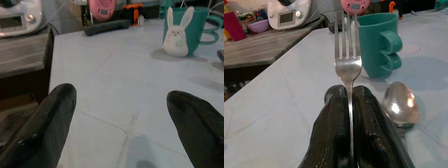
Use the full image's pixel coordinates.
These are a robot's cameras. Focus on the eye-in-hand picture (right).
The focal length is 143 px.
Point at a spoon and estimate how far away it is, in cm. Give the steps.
Location: (399, 103)
Opposite edges: (387, 87), (415, 124)
Span in pixels = sqrt((415 - 387)^2 + (124 - 87)^2) = 46 px
True span: about 5.5 cm
Depth = focal length * true span / span in pixels = 143 * 5.5 / 46 = 17.1 cm
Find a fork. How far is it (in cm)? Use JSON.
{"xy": [348, 68], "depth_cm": 11.7}
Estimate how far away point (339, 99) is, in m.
0.076
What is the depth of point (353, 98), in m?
0.086
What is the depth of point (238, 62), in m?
0.514
